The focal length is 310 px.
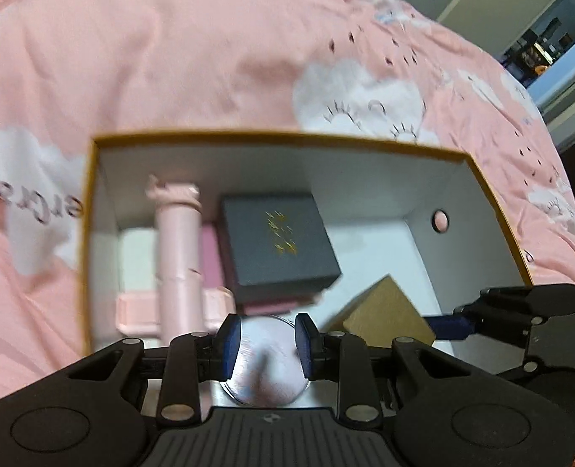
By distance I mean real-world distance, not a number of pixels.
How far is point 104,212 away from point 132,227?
0.056 metres

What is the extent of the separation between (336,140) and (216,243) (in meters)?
0.116

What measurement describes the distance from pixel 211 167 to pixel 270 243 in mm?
64

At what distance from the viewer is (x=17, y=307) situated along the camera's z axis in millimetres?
151

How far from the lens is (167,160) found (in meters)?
0.175

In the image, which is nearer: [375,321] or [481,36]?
[375,321]

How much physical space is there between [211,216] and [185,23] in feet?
0.608

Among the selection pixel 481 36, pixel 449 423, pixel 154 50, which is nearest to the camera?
pixel 449 423

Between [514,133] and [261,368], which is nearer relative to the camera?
[261,368]

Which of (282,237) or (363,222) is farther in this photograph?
(363,222)

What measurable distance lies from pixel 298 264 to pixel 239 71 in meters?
0.178

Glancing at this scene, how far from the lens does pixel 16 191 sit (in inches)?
5.87

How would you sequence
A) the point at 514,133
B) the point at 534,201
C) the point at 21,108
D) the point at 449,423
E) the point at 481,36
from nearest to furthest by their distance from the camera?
the point at 449,423 → the point at 21,108 → the point at 534,201 → the point at 514,133 → the point at 481,36

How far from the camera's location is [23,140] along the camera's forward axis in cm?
16.1

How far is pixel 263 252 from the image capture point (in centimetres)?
20.6

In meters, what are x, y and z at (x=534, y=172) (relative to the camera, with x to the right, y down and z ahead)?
(0.554, -0.143, 0.532)

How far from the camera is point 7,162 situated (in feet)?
0.473

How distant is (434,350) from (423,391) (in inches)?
1.05

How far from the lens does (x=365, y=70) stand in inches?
14.09

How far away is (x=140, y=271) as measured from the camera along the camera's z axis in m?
0.208

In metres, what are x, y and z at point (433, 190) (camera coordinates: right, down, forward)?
(0.149, -0.045, 0.292)

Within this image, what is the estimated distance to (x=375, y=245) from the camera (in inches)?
12.25

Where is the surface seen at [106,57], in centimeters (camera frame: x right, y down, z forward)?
(-14.6, -14.8, 19.7)
